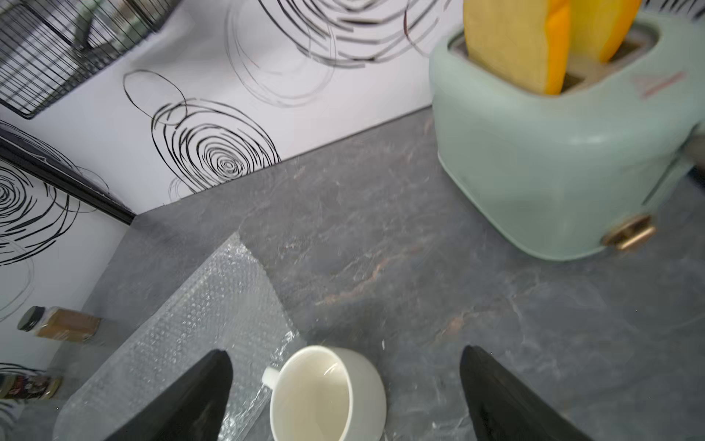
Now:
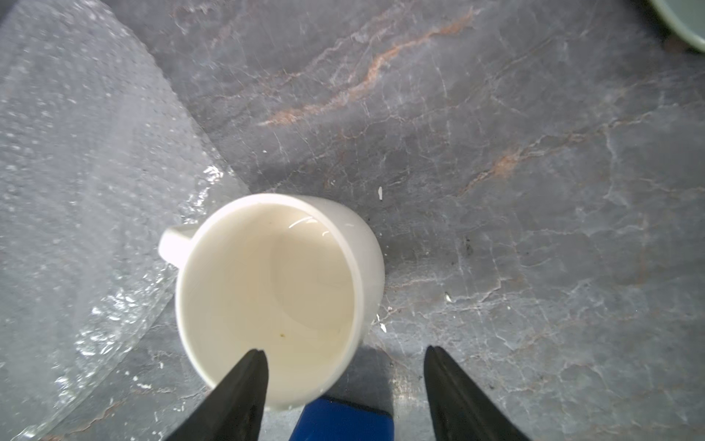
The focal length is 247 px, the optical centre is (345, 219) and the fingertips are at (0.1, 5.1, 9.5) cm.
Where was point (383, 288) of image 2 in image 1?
[388, 416]
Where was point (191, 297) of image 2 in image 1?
[276, 412]
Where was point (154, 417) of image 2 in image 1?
out of view
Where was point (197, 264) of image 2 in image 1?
[279, 390]
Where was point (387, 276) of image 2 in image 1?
[390, 407]
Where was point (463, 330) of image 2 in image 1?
out of view
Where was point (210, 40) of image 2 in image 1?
[294, 261]
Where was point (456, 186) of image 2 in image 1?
[428, 339]
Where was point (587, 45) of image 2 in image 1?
[487, 253]
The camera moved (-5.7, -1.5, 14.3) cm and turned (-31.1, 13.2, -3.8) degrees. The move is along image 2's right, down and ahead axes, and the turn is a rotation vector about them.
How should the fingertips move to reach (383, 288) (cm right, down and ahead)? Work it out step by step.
Match in image 1: (388, 416)
Lens distortion: small
Without the rotation = (388, 416) rotated by (31.1, -13.2, 3.8) degrees = (320, 251)
Parallax in x = 320 - 383 = -63 px
Pixels from centre = 320 - 345 = -25 px
Depth = (focal length * move right - pixels from centre * move ahead) / parallax = (247 * (-5.7) - (-25) * 14.3) / (-63) = (-1407.9 - (-357.5)) / (-63) = -1050.4 / (-63) = 16.7 cm
Right of the camera: about 2.6 cm
Down from the camera: about 4.3 cm
Offset = (right, down, depth) - fingertips = (2.6, 4.3, 16.7) - (0.1, 5.1, 9.5) = (2.5, -0.8, 7.2) cm
Would closing now pinch that exact spot? no
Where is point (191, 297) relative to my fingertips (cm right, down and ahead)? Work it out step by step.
Match in image 1: (276, 412)
Lens distortion: small, but non-square pixels can throw off triangulation
Depth: about 11.1 cm
Right of the camera: about -6.9 cm
Down from the camera: about 3.2 cm
Offset = (right, down, depth) - fingertips = (-6.9, 3.2, 11.1) - (0.1, 5.1, 9.5) = (-7.0, -1.9, 1.6) cm
Would closing now pinch that exact spot? no
